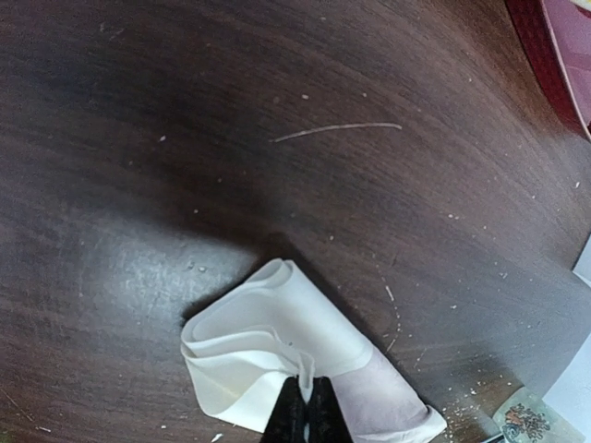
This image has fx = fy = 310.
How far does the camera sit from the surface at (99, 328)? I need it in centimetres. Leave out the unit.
11.2
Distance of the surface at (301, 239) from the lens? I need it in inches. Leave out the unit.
4.9
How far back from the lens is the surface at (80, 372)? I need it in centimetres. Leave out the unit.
11.8
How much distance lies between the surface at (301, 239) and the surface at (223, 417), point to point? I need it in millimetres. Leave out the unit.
105
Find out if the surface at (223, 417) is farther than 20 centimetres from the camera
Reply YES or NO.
NO
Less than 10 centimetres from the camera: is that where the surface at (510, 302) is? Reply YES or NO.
NO
